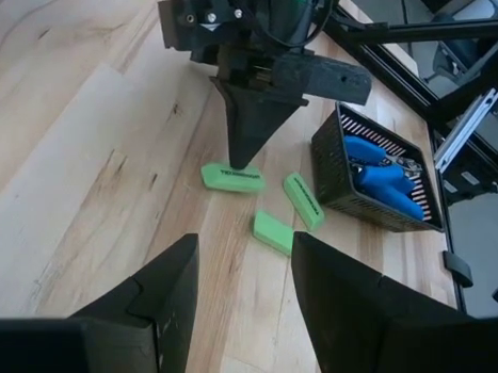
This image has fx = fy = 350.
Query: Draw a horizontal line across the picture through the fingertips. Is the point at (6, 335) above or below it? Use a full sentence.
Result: The point at (6, 335) appears below the fingertips in the picture.
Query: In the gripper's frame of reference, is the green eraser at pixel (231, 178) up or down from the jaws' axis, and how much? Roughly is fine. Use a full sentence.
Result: The TCP, moving up or down in the gripper frame to center on the green eraser at pixel (231, 178), needs to go 4 cm down.
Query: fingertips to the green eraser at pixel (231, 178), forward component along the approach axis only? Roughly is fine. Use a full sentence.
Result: The fingertips would come level with the green eraser at pixel (231, 178) after a forward move of 19 cm.
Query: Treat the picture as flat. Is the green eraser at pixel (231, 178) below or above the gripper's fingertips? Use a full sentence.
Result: In the picture, the green eraser at pixel (231, 178) is above the gripper's fingertips.
